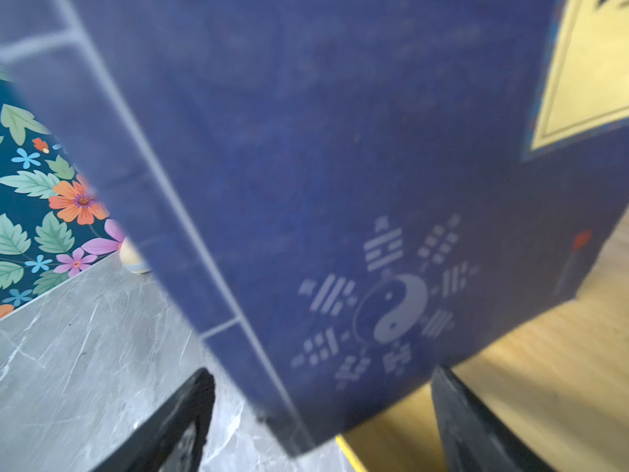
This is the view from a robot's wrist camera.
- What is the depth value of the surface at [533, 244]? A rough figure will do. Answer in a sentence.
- In this image, the depth of the surface at [533, 244] is roughly 3 inches.
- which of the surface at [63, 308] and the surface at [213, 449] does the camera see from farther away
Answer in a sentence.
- In this photo, of the surface at [63, 308] and the surface at [213, 449], the more distant one is the surface at [63, 308].
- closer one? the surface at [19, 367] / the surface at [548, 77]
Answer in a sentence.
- From the camera's viewpoint, the closer of the surface at [19, 367] and the surface at [548, 77] is the surface at [548, 77].
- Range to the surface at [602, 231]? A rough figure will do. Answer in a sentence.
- The distance from the camera to the surface at [602, 231] is 4 inches.
